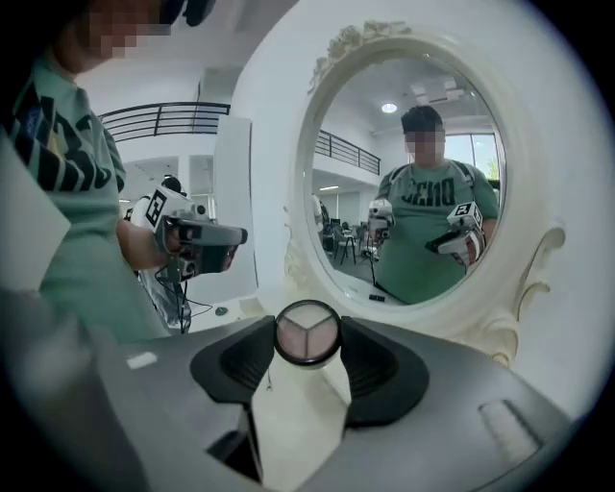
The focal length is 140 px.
please estimate depth for the compact at (308, 332) 0.090 m
Tell me the distance from the viewpoint to the spot at (297, 265). 0.480 m
Judging from the image, how far is the compact at (308, 332) from the spot at (290, 260)? 0.432 m
When you look at this picture and think about how far things are from the camera, which would you say is nearer, the spot at (337, 131) or the spot at (237, 181)? The spot at (237, 181)
Find the distance between the spot at (339, 137) and the camera. 3.704 m
Which is nearer to us in this shot, the spot at (242, 195) or the spot at (331, 145)? The spot at (242, 195)
At what distance from the camera does the spot at (290, 260) appear? 0.518 m
